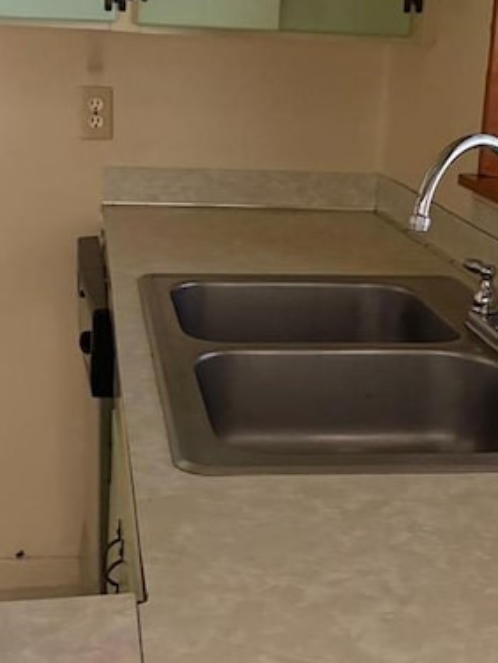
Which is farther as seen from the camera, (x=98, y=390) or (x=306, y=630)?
(x=98, y=390)

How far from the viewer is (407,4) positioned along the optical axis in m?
2.13

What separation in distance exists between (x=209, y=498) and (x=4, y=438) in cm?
158

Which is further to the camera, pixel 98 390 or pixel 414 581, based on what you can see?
pixel 98 390

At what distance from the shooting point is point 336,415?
5.18 feet

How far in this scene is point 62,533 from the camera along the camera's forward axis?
2.61m

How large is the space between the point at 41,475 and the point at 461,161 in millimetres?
1238

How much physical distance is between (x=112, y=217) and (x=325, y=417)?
91 centimetres

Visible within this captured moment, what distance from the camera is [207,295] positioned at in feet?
6.06

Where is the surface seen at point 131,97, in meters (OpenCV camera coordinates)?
(-0.26, -0.52, 2.36)

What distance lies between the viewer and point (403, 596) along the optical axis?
90 cm

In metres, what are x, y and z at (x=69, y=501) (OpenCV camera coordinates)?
(-0.42, 0.39, 2.60)

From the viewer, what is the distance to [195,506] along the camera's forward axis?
1034 mm

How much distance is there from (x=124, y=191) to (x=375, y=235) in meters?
0.57

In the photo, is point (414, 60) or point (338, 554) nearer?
point (338, 554)

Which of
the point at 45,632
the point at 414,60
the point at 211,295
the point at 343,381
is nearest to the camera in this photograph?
the point at 45,632

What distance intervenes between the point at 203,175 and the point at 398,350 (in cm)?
103

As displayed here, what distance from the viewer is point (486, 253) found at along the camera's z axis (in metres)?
1.86

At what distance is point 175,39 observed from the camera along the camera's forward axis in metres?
2.34

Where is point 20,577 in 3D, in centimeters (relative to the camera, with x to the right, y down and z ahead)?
(-53, 56, 260)

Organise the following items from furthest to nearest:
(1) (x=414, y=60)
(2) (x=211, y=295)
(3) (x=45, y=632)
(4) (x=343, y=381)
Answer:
(1) (x=414, y=60) > (2) (x=211, y=295) > (4) (x=343, y=381) > (3) (x=45, y=632)

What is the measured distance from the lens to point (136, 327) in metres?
1.59

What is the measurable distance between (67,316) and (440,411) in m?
1.17
